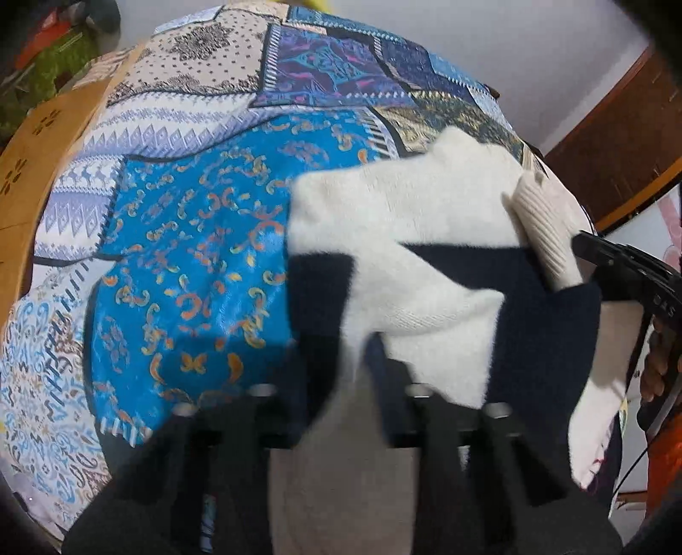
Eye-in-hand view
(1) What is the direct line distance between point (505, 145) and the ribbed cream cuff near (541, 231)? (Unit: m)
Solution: Roughly 0.145 m.
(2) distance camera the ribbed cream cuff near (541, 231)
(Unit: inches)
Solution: Roughly 5.7 in.
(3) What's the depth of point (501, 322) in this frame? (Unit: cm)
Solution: Roughly 12.3 cm.
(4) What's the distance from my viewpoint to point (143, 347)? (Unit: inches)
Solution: Roughly 4.2 in.
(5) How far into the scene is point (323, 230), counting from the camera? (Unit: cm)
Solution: Roughly 13.2 cm.
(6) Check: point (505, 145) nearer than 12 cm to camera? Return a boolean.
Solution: False
